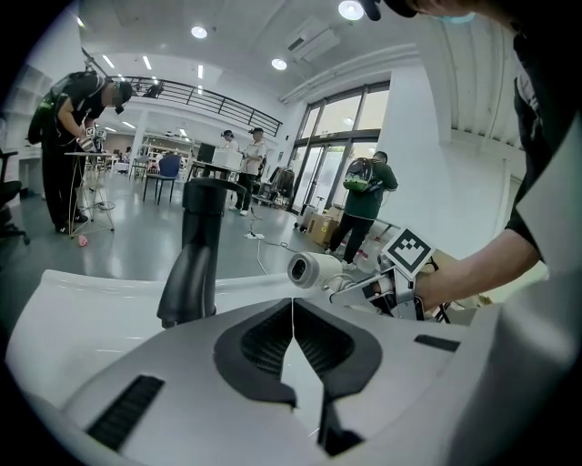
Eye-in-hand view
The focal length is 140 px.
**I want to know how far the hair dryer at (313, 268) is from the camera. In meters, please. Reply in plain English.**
The depth of the hair dryer at (313, 268) is 0.23 meters.

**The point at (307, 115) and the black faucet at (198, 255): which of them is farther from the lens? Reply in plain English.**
Between the point at (307, 115) and the black faucet at (198, 255), the one lying at greater depth is the point at (307, 115).

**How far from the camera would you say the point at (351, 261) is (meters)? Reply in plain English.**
The camera is separated from the point at (351, 261) by 1.63 meters.

